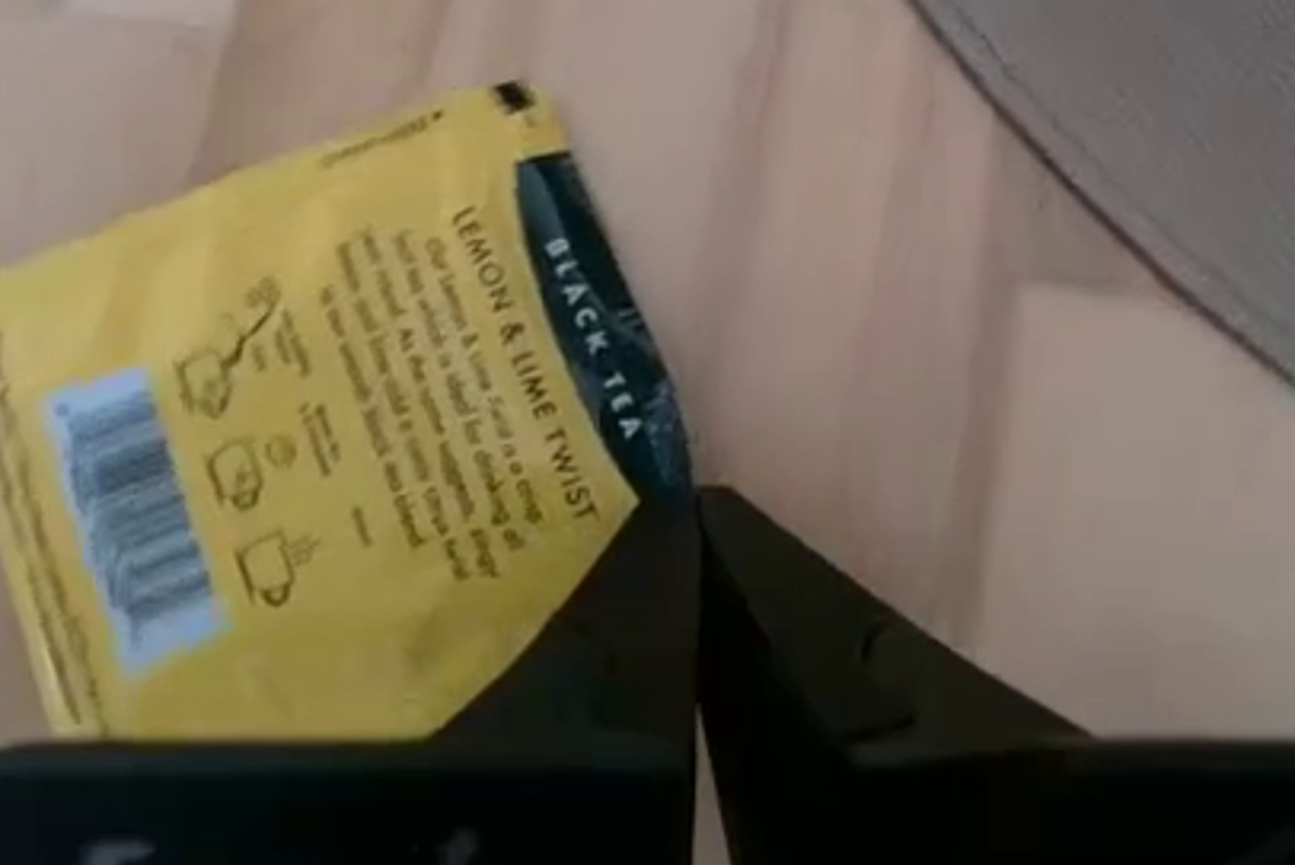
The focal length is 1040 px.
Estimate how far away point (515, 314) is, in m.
0.109
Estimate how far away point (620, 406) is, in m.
0.107
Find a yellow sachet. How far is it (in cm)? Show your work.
Pixel: (314, 403)
Opposite edges: (4, 570), (649, 339)
Size in pixels = √((649 - 4)² + (570 - 339)²) = 685 px
Actual size ≈ 7.1 cm
Depth = focal length · actual size / size in pixels = 1040 · 7.1 / 685 = 10.8 cm
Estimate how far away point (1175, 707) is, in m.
0.103
